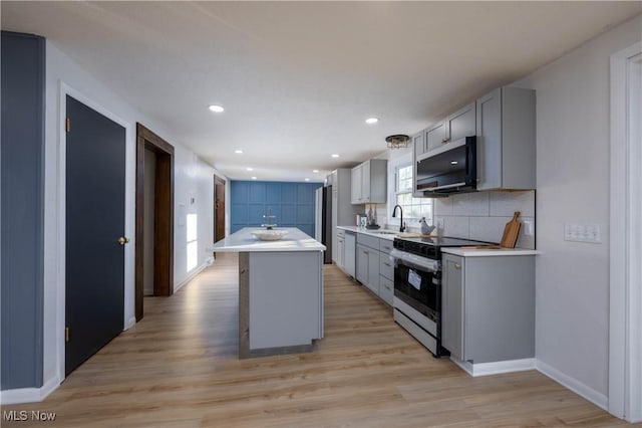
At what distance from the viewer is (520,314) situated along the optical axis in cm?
216

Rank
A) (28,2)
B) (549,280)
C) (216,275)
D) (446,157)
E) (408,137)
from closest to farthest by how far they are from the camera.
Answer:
(28,2) < (549,280) < (446,157) < (408,137) < (216,275)

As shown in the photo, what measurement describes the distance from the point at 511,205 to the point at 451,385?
1.51 metres

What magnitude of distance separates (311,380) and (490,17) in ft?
8.23

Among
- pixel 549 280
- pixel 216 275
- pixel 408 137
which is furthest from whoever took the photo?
pixel 216 275

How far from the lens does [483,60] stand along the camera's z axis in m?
2.01

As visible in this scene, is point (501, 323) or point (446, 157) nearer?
point (501, 323)

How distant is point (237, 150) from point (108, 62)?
2.89 meters

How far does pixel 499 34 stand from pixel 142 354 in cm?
349

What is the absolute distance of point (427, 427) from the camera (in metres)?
1.59

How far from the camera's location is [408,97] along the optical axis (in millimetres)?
2660

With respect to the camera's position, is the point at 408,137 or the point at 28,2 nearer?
the point at 28,2

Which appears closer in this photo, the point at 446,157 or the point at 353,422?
the point at 353,422

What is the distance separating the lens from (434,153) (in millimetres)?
2779

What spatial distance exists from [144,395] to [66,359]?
0.71 meters

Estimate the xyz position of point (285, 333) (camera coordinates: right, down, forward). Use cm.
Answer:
(-30, 101, 239)

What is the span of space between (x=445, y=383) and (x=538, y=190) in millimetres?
1592

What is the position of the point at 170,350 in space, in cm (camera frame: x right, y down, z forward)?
(-132, 119, 247)

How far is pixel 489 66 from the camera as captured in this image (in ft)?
6.89

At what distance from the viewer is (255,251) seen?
90.8 inches

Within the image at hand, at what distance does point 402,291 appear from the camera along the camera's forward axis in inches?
115

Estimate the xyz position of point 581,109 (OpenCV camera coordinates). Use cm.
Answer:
(170, -69, 185)

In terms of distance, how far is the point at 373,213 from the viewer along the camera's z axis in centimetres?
553
